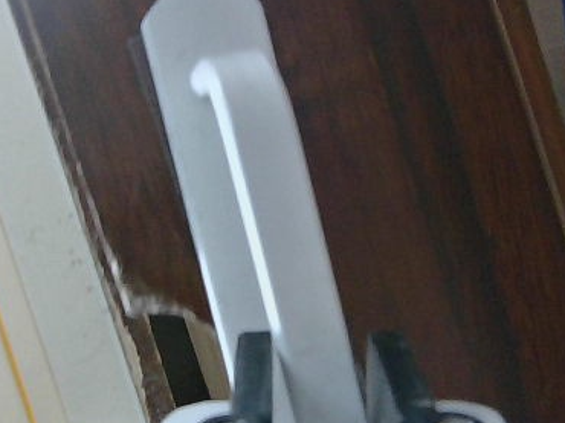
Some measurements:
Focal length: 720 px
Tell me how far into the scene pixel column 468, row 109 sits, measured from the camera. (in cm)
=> 30.5
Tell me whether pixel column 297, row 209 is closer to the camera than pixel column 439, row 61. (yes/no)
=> Yes
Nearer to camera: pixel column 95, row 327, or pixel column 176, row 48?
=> pixel column 176, row 48
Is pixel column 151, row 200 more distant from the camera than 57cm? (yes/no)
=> No
